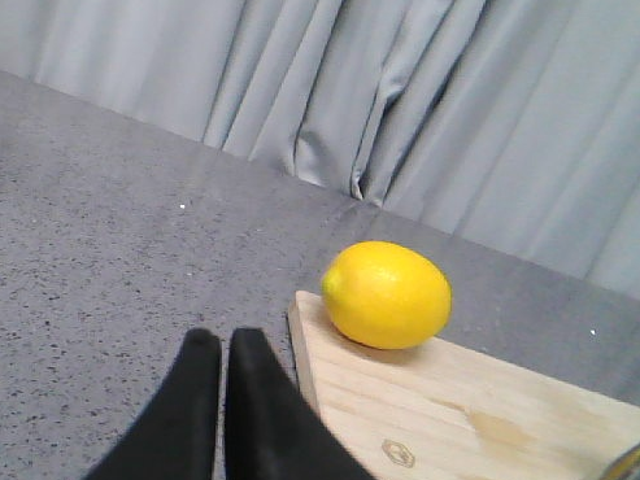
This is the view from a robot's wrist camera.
Determine whether the lemon seen at (388, 293) is narrower than 5 inches.
Yes.
